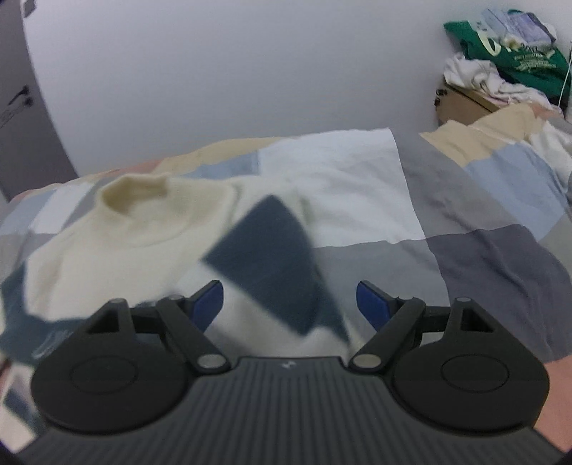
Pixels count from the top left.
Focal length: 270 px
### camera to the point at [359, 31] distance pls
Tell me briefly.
The point at [359, 31] sits 25.8 inches from the camera.

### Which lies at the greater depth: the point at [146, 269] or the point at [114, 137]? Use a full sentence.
Given the point at [146, 269] and the point at [114, 137], the farther one from the lens is the point at [114, 137].

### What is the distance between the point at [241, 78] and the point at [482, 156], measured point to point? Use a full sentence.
The point at [482, 156] lies at a distance from the point at [241, 78] of about 29.7 inches.

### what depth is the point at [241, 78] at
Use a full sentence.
The point at [241, 78] appears at a camera distance of 30.7 inches.

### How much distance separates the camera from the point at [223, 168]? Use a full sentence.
The point at [223, 168] appears at a camera distance of 14.6 inches.

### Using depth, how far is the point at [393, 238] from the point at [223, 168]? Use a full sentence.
The Euclidean distance from the point at [393, 238] to the point at [223, 168] measures 9.9 inches.

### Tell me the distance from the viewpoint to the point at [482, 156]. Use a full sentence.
As far as I can tell, the point at [482, 156] is 12.2 inches from the camera.

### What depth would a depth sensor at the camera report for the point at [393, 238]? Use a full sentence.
The point at [393, 238] has a depth from the camera of 10.3 inches.

